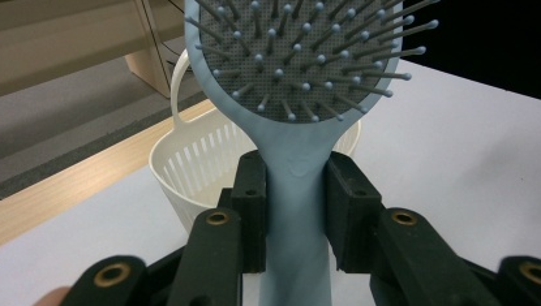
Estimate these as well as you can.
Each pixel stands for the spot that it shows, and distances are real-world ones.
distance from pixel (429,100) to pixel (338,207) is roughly 0.40 m
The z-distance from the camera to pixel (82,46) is 1.31 m.
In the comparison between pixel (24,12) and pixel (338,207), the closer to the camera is pixel (338,207).
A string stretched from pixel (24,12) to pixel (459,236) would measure 1.59 m.
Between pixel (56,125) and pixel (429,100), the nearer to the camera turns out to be pixel (429,100).
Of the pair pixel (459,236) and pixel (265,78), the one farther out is pixel (459,236).
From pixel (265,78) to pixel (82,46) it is 1.58 m.
